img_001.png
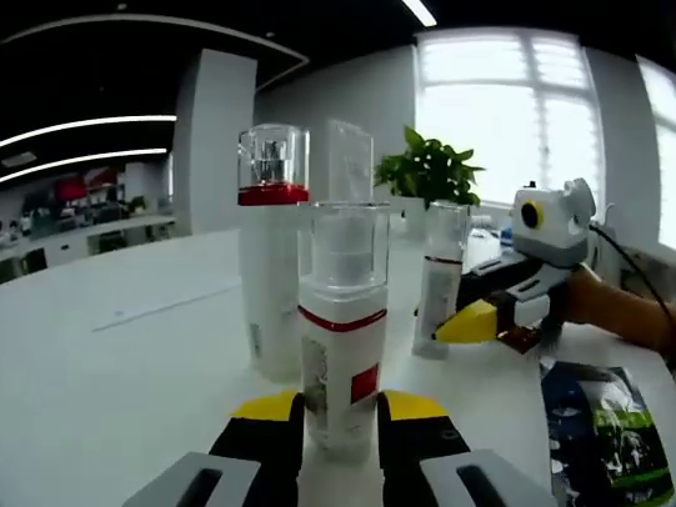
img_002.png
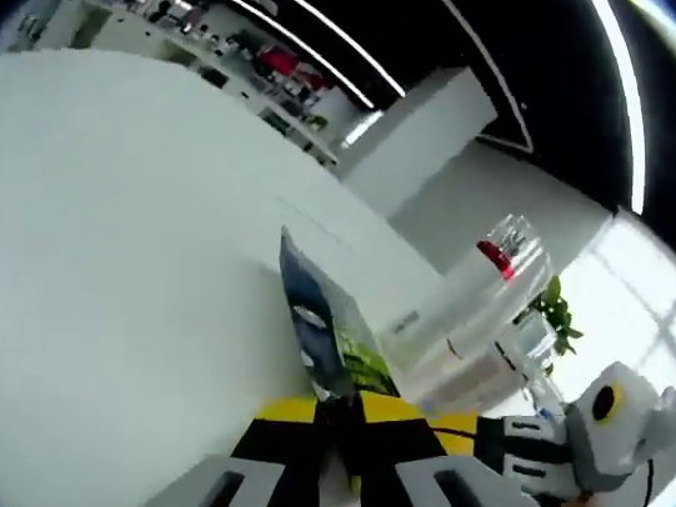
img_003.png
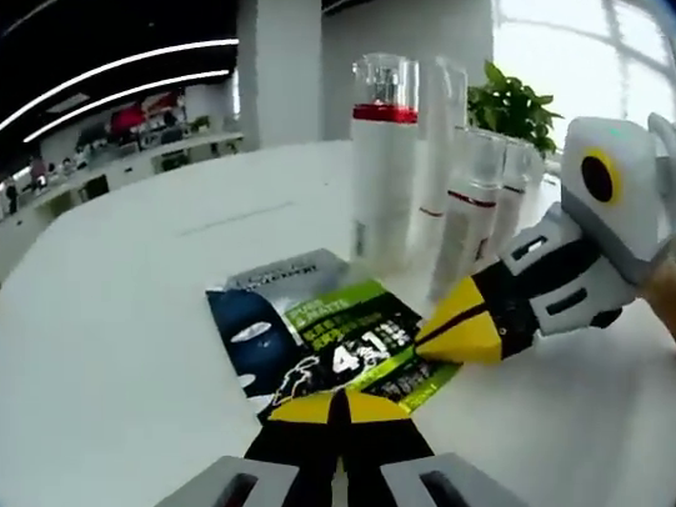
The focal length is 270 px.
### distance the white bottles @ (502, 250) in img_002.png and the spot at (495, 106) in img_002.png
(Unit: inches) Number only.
135.1

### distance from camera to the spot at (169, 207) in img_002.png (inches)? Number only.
5.5

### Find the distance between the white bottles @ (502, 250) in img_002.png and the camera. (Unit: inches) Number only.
7.3

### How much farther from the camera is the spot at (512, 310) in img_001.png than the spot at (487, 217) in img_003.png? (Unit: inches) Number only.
1.1

